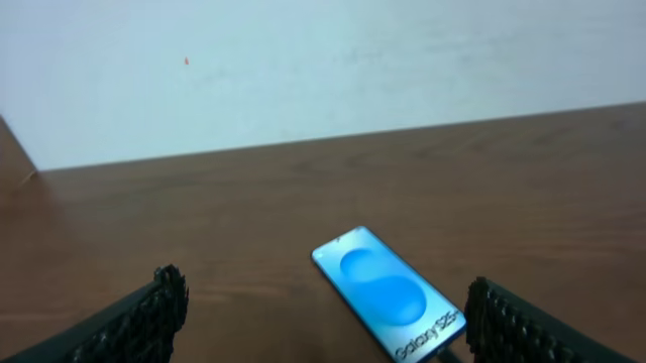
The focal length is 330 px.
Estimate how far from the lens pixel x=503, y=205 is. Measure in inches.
15.8 inches.
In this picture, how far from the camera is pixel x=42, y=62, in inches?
20.8 inches.
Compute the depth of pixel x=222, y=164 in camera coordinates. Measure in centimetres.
57.6 centimetres.
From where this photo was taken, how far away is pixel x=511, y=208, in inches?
15.6 inches.
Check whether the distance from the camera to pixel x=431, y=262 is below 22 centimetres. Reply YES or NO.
NO.
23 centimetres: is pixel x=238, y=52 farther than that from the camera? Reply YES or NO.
YES.
